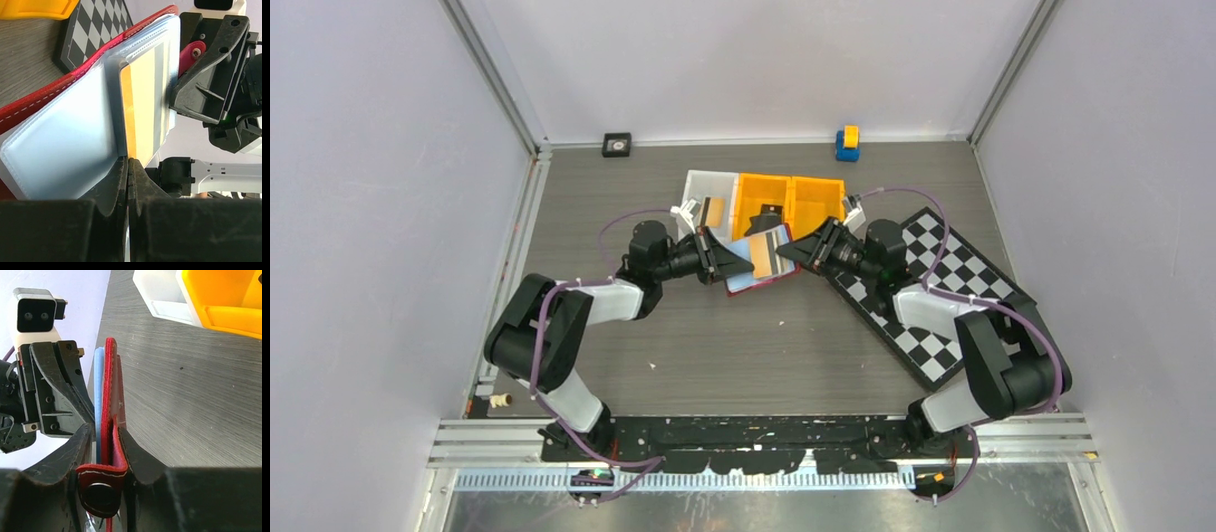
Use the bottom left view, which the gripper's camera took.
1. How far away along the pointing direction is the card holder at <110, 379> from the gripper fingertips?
about 0.4 in
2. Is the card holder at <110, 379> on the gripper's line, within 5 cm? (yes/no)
yes
